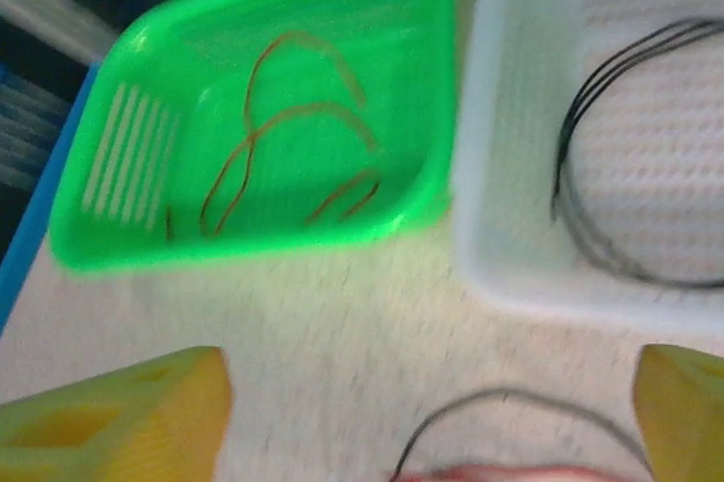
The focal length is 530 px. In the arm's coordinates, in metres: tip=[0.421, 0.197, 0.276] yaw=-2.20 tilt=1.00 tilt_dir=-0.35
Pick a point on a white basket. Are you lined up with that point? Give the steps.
White basket: at (473, 158)
Going straight down, the gripper lands at: (611, 428)
Offset right in the picture ≈ -0.040 m
Offset up in the picture ≈ 0.135 m
Picture right, in the arm's axes = (cos(yaw), sin(yaw)) = (cos(-2.20), sin(-2.20)) = (-0.589, -0.808)
Picture up, in the arm's axes = (-sin(yaw), cos(yaw)) = (0.808, -0.589)
Move = offset right × picture right + offset up × picture up = -0.040 × (-0.589, -0.808) + 0.135 × (0.808, -0.589) = (0.133, -0.047) m
New position = tip + move = (0.421, 0.197) + (0.133, -0.047) = (0.554, 0.150) m
Distance to move = √(0.133² + (-0.047)²) = 0.141 m
Lined up (within 0.02 m)? 0.141 ≥ 0.02, so no
